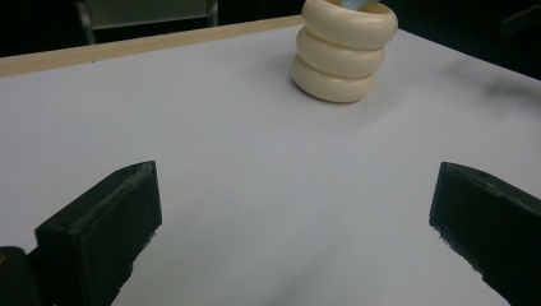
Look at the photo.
depth from camera for the holder @ 343,51 0.281 m
the depth at the spot at pixel 207,265? 0.160 m
distance from camera to the spot at pixel 146,87? 0.290 m
Checking: how far is the spot at pixel 459,54 from my camera right now? 0.547 m
Camera-to-spot at pixel 234,63 range? 0.363 m
How much is the distance from the holder @ 343,51 to the spot at pixel 234,63? 0.148 m
Not the pixel distance, the real one: how far is the spot at pixel 278,19 from the spot at pixel 459,54? 0.375 m
